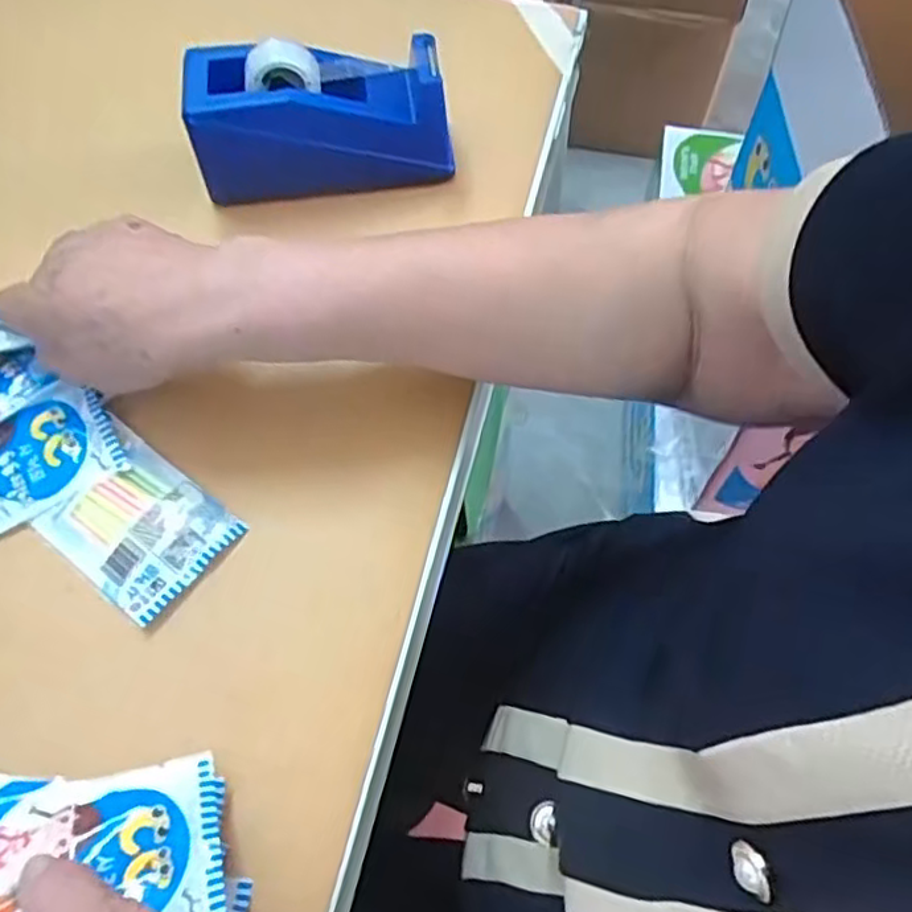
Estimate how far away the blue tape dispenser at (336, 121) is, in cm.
46.9
